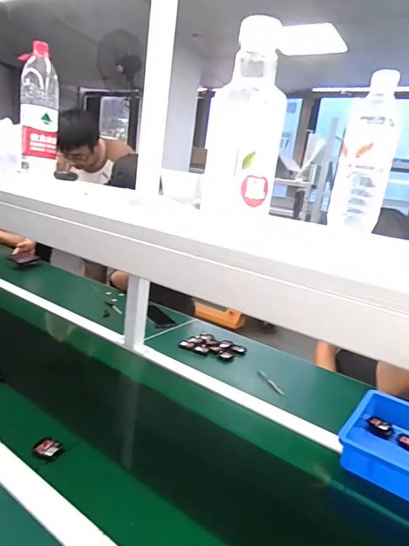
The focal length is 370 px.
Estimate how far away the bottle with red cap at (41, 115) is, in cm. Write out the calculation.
Edges: (39, 40), (41, 173)
True size ≈ 32.8 cm
Size in pixels = sqrt((41 - 39)^2 + (173 - 40)^2) = 133 px
Distance = focal length * true size / size in pixels = 370 * 32.8 / 133 = 91.2 cm
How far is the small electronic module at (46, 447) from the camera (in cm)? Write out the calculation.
Edges: (32, 449), (64, 449)
True size ≈ 5.5 cm
Size in pixels = 64 - 32 = 32 px
Distance = focal length * true size / size in pixels = 370 * 5.5 / 32 = 63.6 cm
